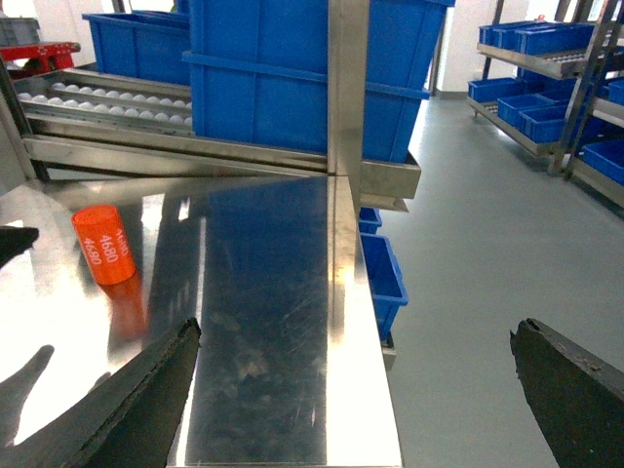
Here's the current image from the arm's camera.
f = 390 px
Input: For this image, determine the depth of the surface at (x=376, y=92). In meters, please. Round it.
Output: Approximately 0.76 meters.
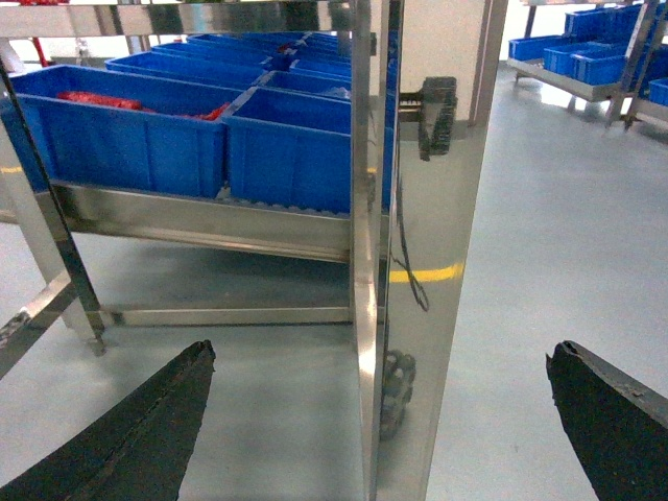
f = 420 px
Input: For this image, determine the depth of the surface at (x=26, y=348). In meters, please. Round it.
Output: Approximately 0.68 meters.
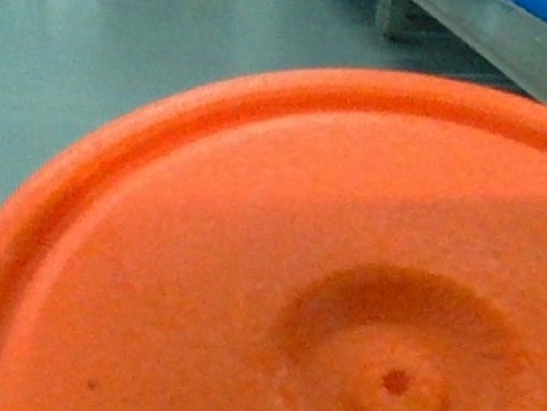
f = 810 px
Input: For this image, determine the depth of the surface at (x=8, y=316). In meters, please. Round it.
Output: Approximately 0.07 meters.
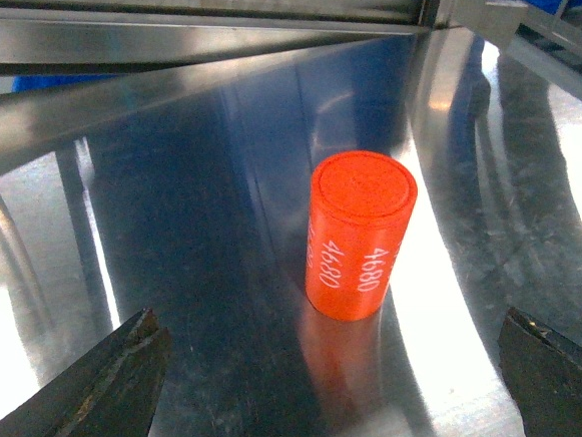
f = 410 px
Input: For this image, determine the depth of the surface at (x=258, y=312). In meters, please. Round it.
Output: Approximately 0.23 meters.
